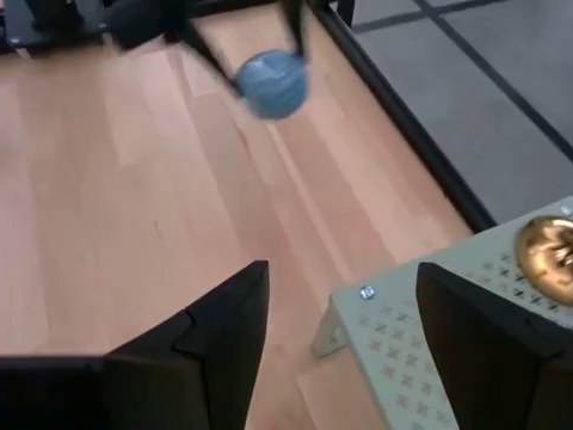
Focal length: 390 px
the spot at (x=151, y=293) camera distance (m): 0.379
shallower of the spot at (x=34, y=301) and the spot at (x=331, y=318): spot at (x=331, y=318)
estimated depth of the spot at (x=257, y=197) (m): 0.437
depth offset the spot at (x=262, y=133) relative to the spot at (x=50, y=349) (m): 0.132
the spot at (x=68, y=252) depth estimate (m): 0.399
